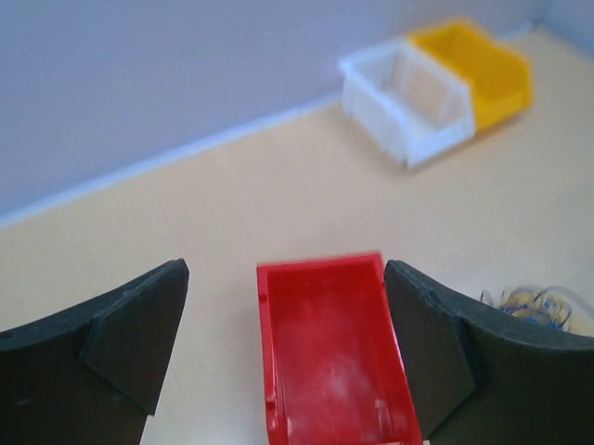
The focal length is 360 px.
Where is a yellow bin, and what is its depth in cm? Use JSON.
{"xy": [496, 71], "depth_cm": 55.8}
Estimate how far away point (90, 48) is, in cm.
37.7
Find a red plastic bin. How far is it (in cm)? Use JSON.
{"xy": [337, 388], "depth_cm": 35.3}
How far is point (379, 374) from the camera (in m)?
0.358
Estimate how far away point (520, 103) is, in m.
0.526
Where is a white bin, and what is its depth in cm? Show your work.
Pixel: (409, 101)
Opposite edges: (358, 53), (455, 145)
Size in the image = √((455 - 358)² + (145 - 53)²) = 134 px
Physical size ≈ 19.3 cm
Distance = focal length × physical size / size in the image = 360 × 19.3 / 134 = 51.9 cm
